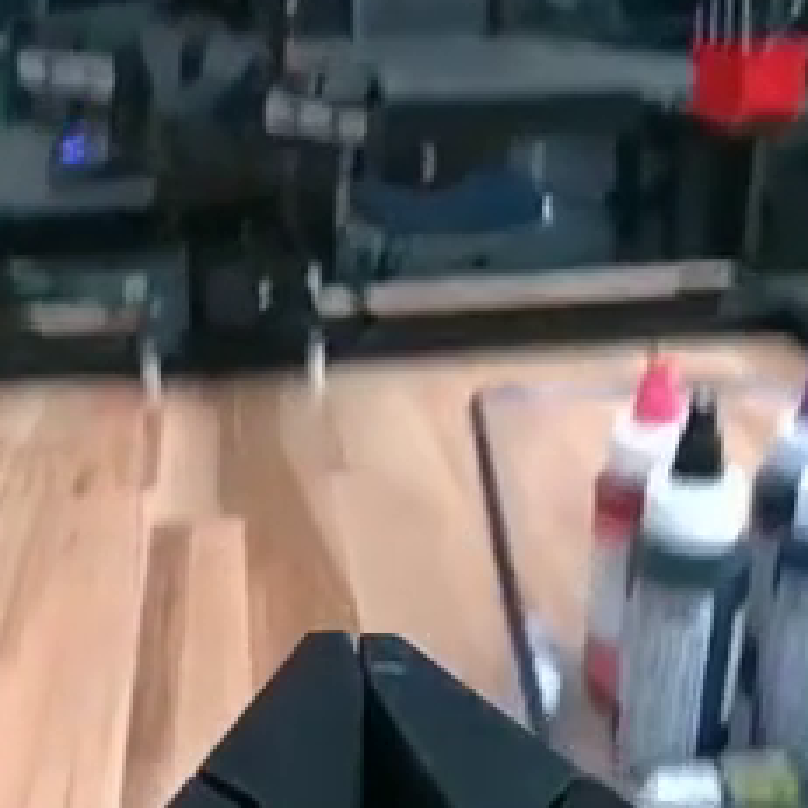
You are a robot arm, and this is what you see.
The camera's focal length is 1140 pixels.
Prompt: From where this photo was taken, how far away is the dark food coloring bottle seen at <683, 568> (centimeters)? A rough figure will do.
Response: 34cm.

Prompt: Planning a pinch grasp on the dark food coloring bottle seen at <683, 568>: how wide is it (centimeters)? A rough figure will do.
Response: 3cm.

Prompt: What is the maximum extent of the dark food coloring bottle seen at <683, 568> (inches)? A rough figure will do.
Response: 4in.

